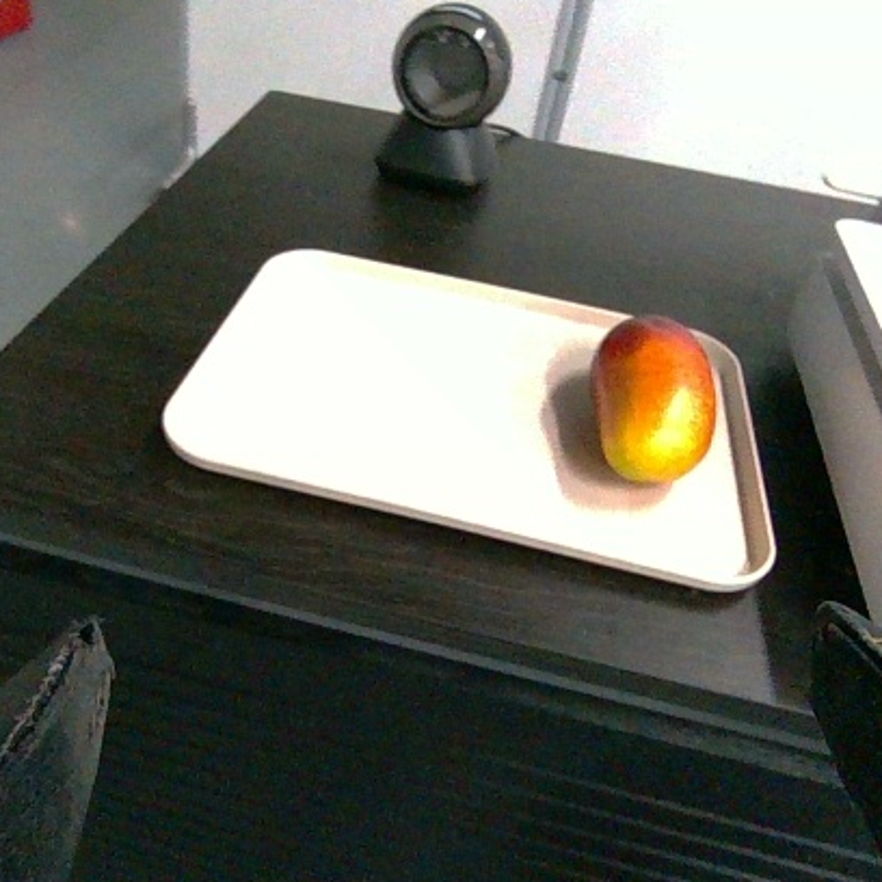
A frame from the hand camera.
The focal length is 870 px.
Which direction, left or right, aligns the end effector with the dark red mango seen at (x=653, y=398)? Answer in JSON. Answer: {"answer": "right"}
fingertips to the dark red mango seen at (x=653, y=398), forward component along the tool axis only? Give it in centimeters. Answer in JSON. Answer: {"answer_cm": 30.1}
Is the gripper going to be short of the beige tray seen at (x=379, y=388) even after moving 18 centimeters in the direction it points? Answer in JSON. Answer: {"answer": true}
